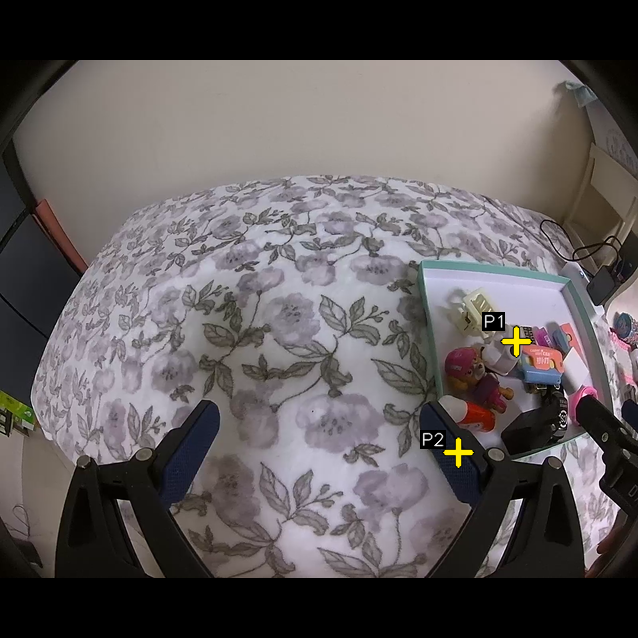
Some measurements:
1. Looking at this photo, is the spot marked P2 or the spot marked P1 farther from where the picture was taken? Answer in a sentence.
In terms of distance to the camera, between the spot marked P2 and the spot marked P1 the larger belongs to the spot marked P1.
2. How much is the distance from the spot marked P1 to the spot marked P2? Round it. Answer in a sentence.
distance from the spot marked P1 to the spot marked P2 is roughly 0.17 m
